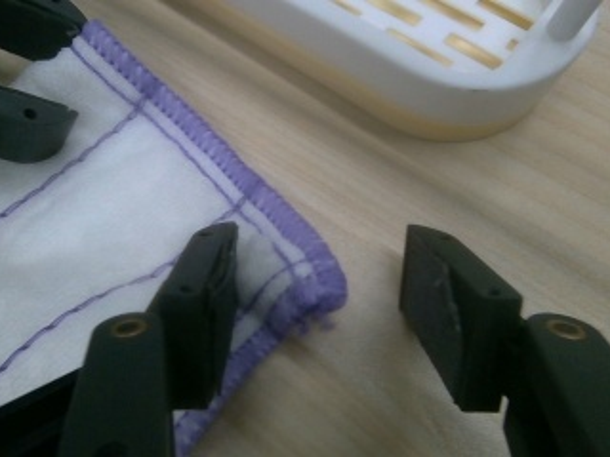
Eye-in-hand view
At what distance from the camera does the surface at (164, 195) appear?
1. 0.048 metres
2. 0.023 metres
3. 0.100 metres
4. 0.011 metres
3
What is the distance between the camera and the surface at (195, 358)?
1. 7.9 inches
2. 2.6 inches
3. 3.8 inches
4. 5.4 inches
2
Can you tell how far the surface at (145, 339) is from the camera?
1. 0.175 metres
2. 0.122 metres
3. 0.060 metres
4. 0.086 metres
3
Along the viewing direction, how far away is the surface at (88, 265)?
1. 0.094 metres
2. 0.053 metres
1
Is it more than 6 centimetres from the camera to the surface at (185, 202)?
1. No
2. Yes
2
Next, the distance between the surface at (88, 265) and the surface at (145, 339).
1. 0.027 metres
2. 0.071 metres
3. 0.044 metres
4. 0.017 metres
3
